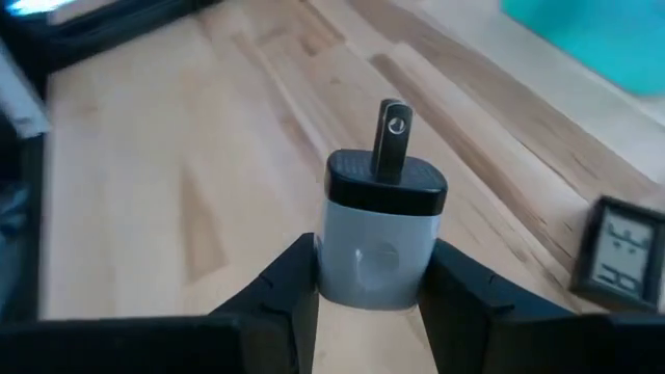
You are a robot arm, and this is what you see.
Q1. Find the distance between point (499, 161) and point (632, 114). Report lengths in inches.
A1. In the real scene, point (499, 161) and point (632, 114) are separated by 4.2 in, point to point.

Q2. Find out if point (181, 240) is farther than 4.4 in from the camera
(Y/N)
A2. Y

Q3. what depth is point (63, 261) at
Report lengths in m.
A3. Looking through the camera, point (63, 261) is about 0.256 m away.

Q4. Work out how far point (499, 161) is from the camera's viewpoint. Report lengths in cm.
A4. The camera sees point (499, 161) at a depth of 24.3 cm.

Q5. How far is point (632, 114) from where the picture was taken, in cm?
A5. The camera is separated from point (632, 114) by 24.6 cm.

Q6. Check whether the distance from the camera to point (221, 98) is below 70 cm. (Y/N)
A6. Y

